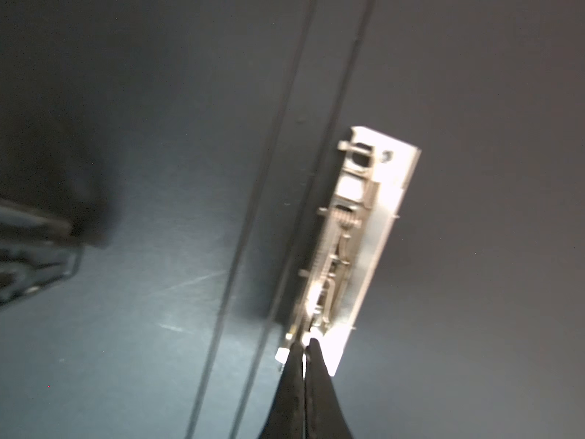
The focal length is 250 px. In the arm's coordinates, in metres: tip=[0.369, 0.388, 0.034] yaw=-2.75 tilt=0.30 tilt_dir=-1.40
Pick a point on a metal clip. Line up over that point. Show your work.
Metal clip: pixel (359, 214)
Where the gripper would land: (296, 332)
Gap right in the picture ≈ 0.025 m
Gap up in the picture ≈ 0.049 m
Picture right, in the arm's axes = (cos(yaw), sin(yaw)) = (cos(-2.75), sin(-2.75)) = (-0.924, -0.382)
Picture up, in the arm's axes = (-sin(yaw), cos(yaw)) = (0.382, -0.924)
Move = gap right · picture right + gap up · picture up = 0.025 · (-0.924, -0.382) + 0.049 · (0.382, -0.924) = (-0.004, -0.055) m
New position = tip + move = (0.369, 0.388) + (-0.004, -0.055) = (0.365, 0.333) m
Distance to move = √((-0.004)² + (-0.055)²) = 0.055 m
Lined up before the move (within 0.02 m)? 0.055 ≥ 0.02, so no
